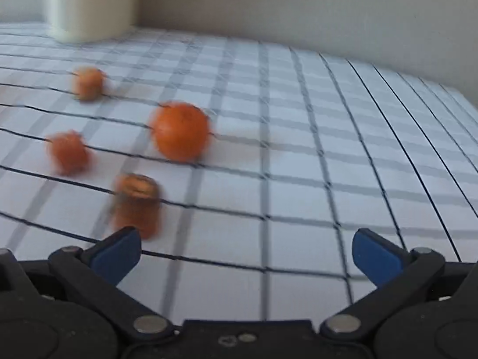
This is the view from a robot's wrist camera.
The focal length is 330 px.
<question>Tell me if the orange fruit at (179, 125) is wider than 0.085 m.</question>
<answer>No</answer>
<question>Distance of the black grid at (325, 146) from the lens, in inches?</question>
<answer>11.1 in</answer>
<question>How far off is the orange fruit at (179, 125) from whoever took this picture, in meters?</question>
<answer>0.212 m</answer>
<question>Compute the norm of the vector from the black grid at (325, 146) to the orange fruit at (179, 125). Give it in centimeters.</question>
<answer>13.3 cm</answer>
